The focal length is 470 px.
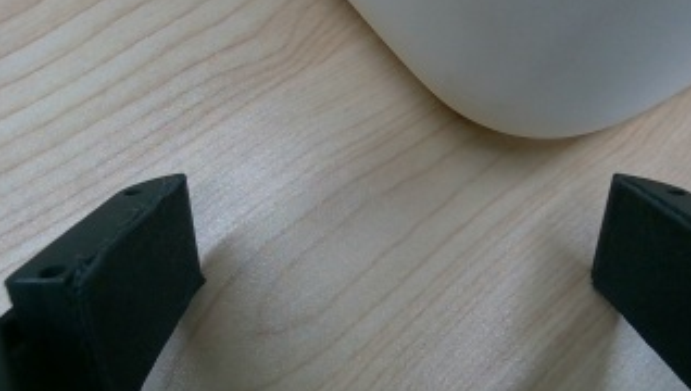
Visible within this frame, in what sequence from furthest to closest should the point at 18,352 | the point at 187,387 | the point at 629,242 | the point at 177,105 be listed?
the point at 177,105, the point at 187,387, the point at 629,242, the point at 18,352

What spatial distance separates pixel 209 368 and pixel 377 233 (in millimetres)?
56

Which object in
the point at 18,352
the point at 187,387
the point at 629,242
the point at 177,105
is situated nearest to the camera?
the point at 18,352

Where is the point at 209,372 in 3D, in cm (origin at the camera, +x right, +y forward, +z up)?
(-3.4, 11.9, -4.5)

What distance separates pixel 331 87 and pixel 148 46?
0.06 m

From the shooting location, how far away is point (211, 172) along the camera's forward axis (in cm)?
13.6

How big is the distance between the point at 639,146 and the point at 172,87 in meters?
0.15

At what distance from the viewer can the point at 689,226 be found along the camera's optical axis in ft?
0.24

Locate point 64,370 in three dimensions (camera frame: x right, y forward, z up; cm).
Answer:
(-3.9, 6.5, -2.4)

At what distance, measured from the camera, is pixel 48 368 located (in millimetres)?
65

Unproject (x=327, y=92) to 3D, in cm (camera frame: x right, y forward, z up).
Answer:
(-0.5, 14.7, 3.2)

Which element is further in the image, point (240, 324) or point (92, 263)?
point (240, 324)

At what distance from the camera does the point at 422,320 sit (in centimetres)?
12.5

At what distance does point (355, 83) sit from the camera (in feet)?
0.49

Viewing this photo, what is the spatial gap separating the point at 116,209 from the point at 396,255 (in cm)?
7.4

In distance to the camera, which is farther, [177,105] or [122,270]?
[177,105]

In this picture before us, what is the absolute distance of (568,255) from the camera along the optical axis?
0.434ft

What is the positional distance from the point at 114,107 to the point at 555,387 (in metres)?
0.15

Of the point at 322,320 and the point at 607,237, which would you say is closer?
the point at 607,237

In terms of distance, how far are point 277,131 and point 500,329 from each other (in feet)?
0.28

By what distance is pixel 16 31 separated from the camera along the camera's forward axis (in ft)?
0.48

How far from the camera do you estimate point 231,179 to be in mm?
136

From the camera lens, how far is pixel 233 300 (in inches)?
4.92
